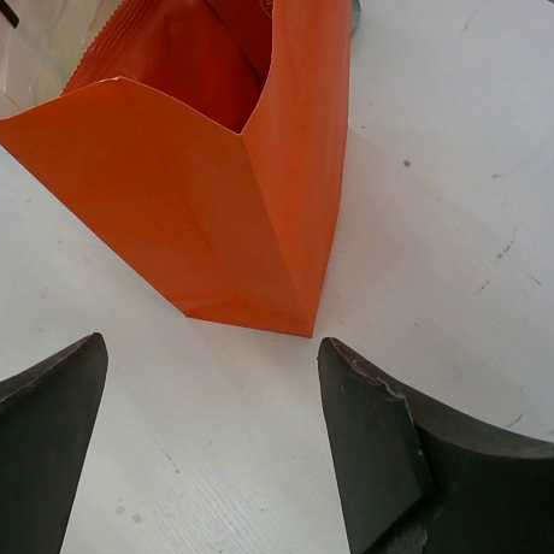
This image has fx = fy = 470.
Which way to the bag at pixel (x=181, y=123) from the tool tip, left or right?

Left

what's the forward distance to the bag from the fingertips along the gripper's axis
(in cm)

About 6.3cm

